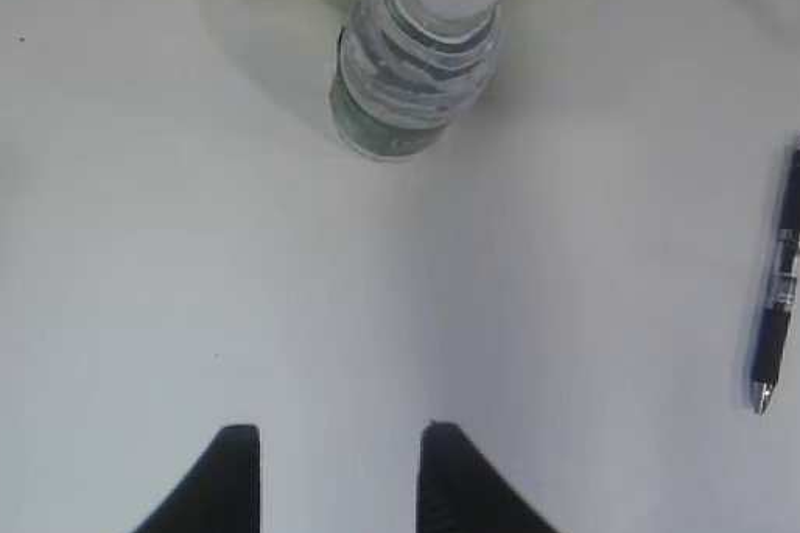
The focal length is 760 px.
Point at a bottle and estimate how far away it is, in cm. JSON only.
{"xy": [419, 45], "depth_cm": 25.9}
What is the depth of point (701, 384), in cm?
39.9
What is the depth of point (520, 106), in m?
0.402
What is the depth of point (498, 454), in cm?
39.2
